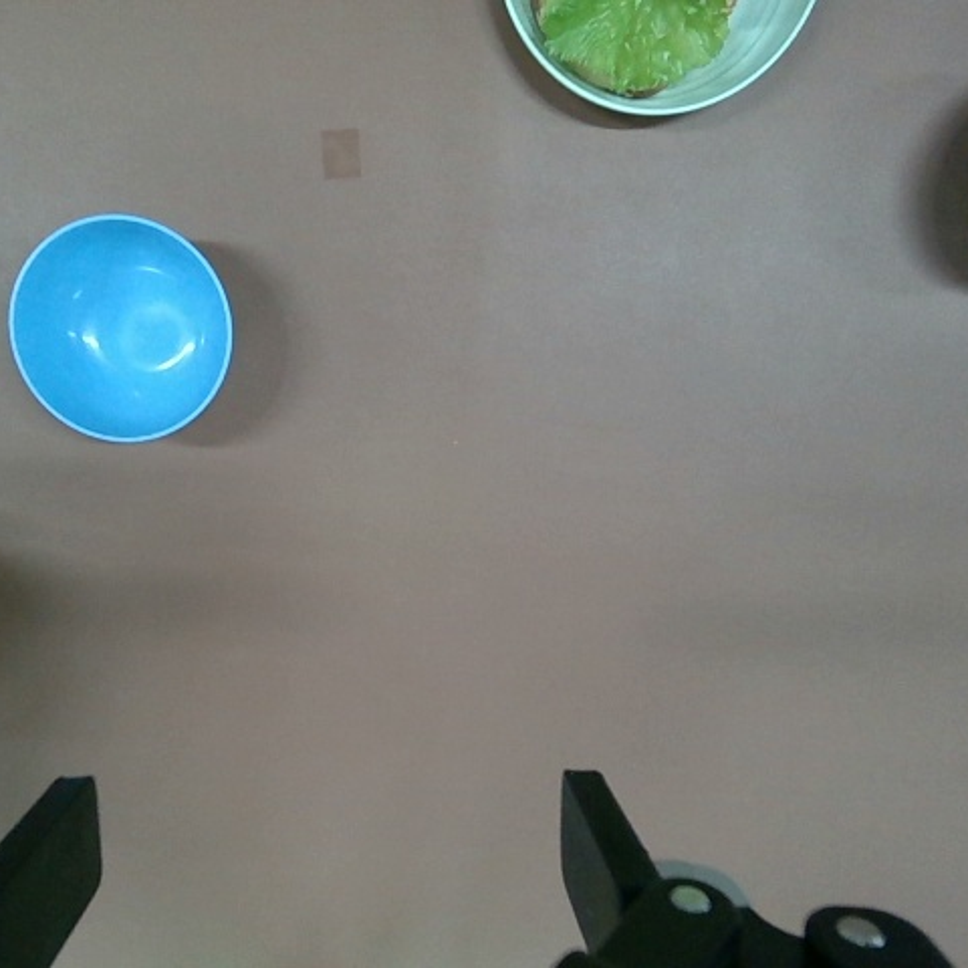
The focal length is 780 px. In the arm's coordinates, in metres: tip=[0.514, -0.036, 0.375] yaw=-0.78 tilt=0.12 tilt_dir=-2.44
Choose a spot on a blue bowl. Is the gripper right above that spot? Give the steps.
Blue bowl: at (119, 307)
Going straight down, the gripper lands at: (374, 467)
Error right in the image ≈ -0.161 m
Error up in the image ≈ 0.110 m
Image right, in the arm's axes = (cos(yaw), sin(yaw)) = (cos(-0.78), sin(-0.78)) = (0.711, -0.703)
Image up, in the arm's axes = (-sin(yaw), cos(yaw)) = (0.703, 0.711)
Move = error right · image right + error up · image up = -0.161 · (0.711, -0.703) + 0.110 · (0.703, 0.711) = (-0.037, 0.191) m
Goal = tip + move = (0.514, -0.036) + (-0.037, 0.191) = (0.477, 0.155) m
Length of the move = √((-0.037)² + 0.191²) = 0.195 m
Lined up (within 0.02 m)? 0.195 ≥ 0.02, so no
